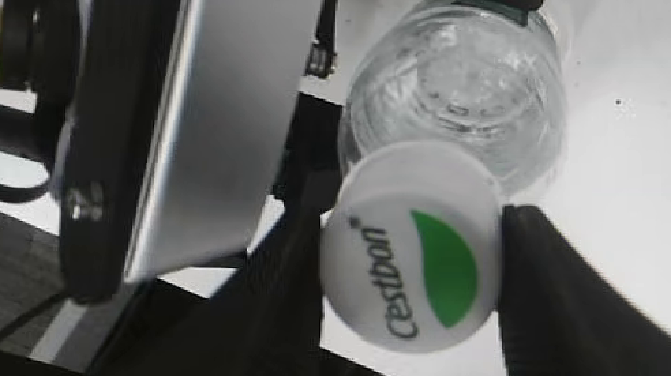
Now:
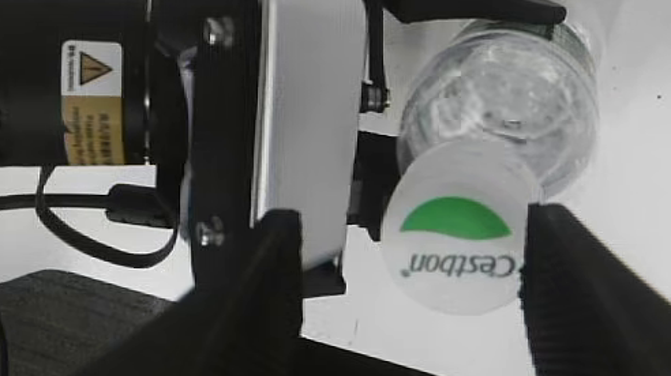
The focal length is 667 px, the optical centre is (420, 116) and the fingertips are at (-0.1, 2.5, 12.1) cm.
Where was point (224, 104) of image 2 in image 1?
[126, 46]
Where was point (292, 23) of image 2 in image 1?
out of view
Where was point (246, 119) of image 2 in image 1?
[153, 68]
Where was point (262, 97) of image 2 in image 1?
[178, 46]
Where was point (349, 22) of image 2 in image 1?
out of view
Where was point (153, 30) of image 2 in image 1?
out of view
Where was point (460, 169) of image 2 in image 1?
[419, 180]
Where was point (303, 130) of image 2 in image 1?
[228, 97]
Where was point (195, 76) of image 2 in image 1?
[95, 2]
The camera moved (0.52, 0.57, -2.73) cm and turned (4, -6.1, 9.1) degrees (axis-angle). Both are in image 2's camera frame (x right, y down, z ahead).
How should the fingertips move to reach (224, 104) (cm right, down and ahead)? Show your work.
Match in image 1: (126, 46)
Lens distortion: small
Corrected for the turn = (126, 46) rotated by (-4, 6.1, -9.1) degrees = (204, 134)
Shift in y = 134 − 104 = 30 px
Pixels from centre = 134 − 116 = 18 px
Depth = (focal length × move down − pixels from centre × move ahead) ÷ shift = (667 × 0.57 − 18 × (-2.73)) ÷ 30 = (380.19 − (-49.14)) ÷ 30 = 429.33 ÷ 30 = 14.3 cm
Right of the camera = (x − centre x) × depth ÷ focal length = (224 − 420) × 14.3 ÷ 667 = -4.2 cm
Down from the camera = (y − centre y) × depth ÷ focal length = (104 − 116) × 14.3 ÷ 667 = -0.3 cm
Offset = (right, down, depth) − fingertips = (-4.2, -0.3, 14.3) − (-0.1, 2.5, 12.1) = (-4.1, -2.8, 2.2) cm
Would the fingertips close on that exact spot? no
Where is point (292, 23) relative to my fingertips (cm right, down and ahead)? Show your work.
Match in image 1: out of view, so can't triangulate
Estimated depth ≈ 13.0 cm
Right of the camera = (x − centre x) × depth ÷ focal length = (292 − 420) × 13.0 ÷ 667 = -2.5 cm
Down from the camera = (y − centre y) × depth ÷ focal length = (23 − 116) × 13.0 ÷ 667 = -1.8 cm
Offset = (right, down, depth) − fingertips = (-2.5, -1.8, 13.0) − (-0.1, 2.5, 12.1) = (-2.4, -4.3, 0.9) cm
Would the fingertips close on that exact spot? no
